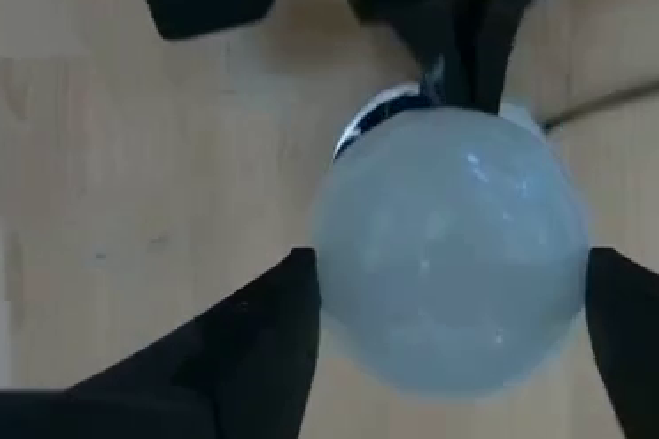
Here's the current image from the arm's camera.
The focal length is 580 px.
Q1. Is the frosted globe at column 443, row 269 less than 2 cm from the gripper's fingertips? Yes or no?
A1. yes

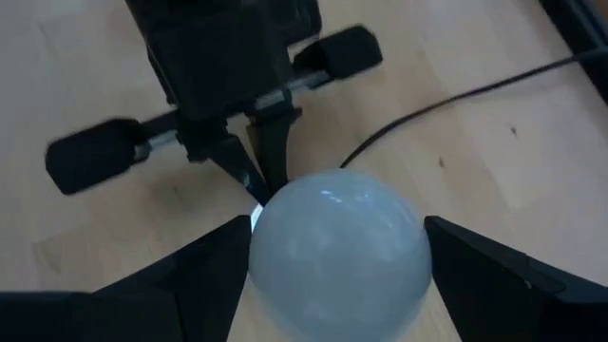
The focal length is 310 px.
Q2. Is the lightbulb less than 0.9 cm from the gripper's fingertips? Yes or no?
A2. no

